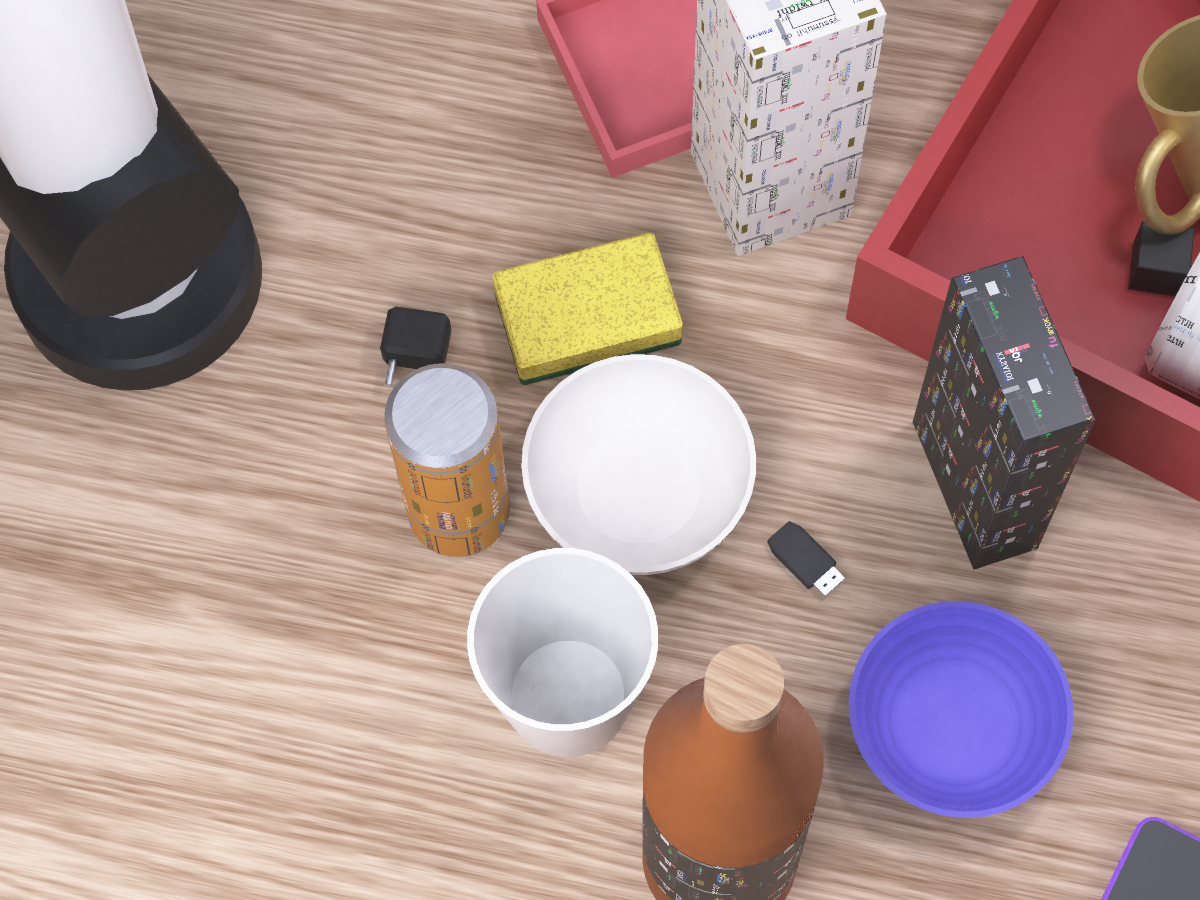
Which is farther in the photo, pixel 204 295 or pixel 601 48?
pixel 601 48

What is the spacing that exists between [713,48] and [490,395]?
20.9 cm

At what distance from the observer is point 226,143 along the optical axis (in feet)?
4.475

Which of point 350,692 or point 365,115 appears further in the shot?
point 365,115

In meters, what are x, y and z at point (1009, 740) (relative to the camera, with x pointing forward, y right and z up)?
(1.228, 0.203, -0.144)

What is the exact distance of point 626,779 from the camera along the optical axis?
48.34 inches

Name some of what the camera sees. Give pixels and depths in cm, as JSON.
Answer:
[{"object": "box", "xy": [782, 111], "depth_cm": 120.0}, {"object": "bottle", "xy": [729, 783], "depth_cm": 99.5}]

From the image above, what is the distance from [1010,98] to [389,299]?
1.179 feet

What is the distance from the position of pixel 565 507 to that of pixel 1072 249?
1.016 ft

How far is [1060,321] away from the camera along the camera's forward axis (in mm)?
1314

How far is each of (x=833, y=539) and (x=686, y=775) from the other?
29.2 centimetres

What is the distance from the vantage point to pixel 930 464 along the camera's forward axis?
4.218 ft

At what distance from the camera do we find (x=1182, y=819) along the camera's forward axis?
1.216m

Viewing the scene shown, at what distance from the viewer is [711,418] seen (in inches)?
50.36

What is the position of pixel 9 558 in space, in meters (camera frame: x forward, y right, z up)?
(1.276, -0.304, -0.056)

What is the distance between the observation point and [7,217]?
119.4cm

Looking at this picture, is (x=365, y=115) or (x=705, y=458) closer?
(x=705, y=458)

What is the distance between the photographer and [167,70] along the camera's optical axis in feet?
4.533
